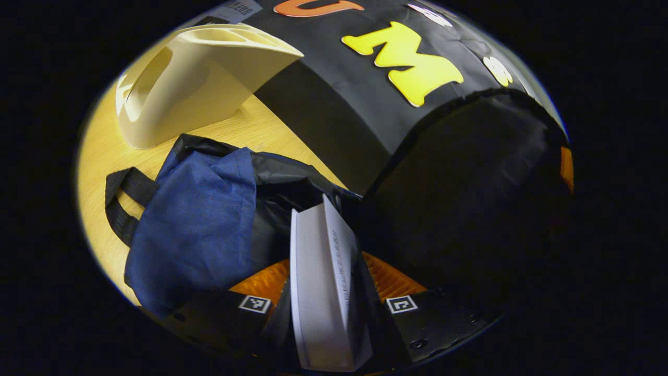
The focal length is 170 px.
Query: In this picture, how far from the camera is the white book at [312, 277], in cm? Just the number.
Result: 9.3
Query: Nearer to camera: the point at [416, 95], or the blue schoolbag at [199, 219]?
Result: blue schoolbag at [199, 219]
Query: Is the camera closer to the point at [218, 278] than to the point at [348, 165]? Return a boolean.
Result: true
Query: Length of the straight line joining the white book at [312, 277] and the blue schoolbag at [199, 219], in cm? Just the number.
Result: 10.0
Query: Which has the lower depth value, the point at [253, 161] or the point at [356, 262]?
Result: point at [356, 262]
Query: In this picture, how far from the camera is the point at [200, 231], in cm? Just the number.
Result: 9.5
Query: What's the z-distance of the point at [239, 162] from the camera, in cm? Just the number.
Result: 14.6
